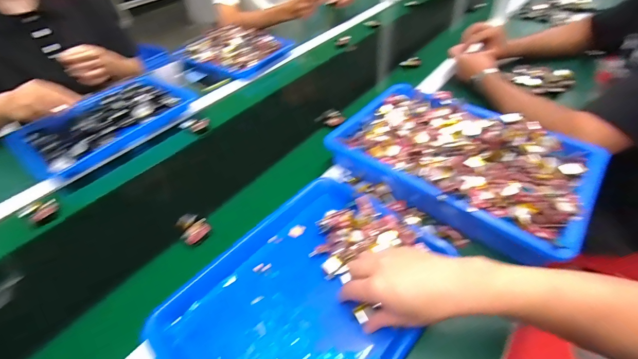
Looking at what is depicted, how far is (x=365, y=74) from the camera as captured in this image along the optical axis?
5.080 feet

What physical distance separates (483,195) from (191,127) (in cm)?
59.2

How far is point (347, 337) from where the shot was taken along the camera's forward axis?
349mm

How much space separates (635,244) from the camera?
677mm

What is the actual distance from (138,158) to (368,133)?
47.6cm

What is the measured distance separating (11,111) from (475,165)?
82.9 cm

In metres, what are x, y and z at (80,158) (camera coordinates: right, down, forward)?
(-0.455, -0.039, 0.578)

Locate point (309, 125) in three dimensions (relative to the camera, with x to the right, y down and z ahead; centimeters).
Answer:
(-2.8, -17.8, 98.7)

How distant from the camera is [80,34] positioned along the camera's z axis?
815 mm

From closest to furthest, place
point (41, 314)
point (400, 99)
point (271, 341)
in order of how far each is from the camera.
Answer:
point (271, 341), point (400, 99), point (41, 314)

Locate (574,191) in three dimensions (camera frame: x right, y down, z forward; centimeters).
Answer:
(35.5, 1.6, 40.9)

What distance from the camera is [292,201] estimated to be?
1.580ft

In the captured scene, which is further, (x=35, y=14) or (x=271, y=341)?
(x=35, y=14)

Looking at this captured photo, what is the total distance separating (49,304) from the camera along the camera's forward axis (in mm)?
803

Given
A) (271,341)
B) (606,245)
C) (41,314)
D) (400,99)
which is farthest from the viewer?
(41,314)

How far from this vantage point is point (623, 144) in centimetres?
45.4

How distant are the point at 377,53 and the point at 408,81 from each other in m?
0.198

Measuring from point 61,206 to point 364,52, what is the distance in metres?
1.327

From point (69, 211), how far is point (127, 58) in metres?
0.519

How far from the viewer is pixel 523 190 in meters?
0.401

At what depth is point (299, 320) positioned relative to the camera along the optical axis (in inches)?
14.67

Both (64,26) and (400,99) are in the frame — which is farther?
(64,26)

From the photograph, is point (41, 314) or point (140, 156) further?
point (41, 314)
